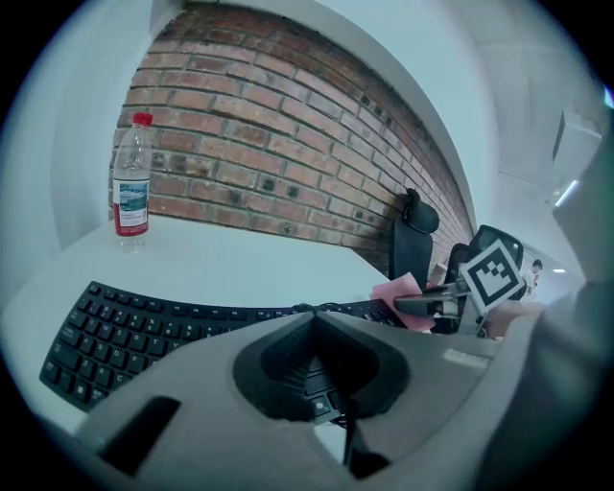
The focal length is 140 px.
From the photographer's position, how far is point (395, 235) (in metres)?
0.48

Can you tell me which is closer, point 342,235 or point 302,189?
point 302,189

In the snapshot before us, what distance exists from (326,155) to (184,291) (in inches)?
19.27

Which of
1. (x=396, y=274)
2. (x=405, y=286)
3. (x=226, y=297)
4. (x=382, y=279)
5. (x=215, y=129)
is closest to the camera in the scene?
(x=226, y=297)

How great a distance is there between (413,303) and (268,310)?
8.40 inches

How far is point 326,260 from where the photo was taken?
1.356ft

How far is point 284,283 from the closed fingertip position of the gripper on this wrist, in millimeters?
157

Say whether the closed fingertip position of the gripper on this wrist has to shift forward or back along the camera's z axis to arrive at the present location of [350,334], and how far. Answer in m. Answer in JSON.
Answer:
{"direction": "back", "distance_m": 0.040}

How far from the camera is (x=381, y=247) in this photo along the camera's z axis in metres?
0.72

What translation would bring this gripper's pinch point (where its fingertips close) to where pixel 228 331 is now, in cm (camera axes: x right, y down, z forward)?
(-8.5, 2.9, 0.3)

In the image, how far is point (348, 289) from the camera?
30.5 centimetres

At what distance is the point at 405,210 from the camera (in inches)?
23.65

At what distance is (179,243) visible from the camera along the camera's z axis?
0.24 metres

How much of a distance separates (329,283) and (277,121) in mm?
446

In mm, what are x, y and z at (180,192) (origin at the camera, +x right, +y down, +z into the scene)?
(-353, -141, 302)

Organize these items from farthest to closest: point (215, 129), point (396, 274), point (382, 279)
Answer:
point (396, 274)
point (382, 279)
point (215, 129)

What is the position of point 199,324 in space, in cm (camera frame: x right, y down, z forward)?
(-10.5, 7.6, 10.5)

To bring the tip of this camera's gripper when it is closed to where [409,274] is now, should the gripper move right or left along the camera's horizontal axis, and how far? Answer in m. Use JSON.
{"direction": "right", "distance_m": 0.168}

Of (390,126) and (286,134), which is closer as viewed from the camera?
(286,134)

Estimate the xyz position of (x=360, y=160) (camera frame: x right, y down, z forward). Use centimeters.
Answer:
(17.9, -30.3, 46.8)

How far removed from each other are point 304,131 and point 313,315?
465 mm

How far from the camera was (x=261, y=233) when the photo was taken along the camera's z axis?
0.44 m

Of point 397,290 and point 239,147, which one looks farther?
point 239,147

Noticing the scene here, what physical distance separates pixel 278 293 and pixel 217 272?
0.11 m

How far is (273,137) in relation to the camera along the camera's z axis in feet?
1.12

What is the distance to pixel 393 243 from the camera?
1.574ft

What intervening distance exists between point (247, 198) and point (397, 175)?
63.1 centimetres
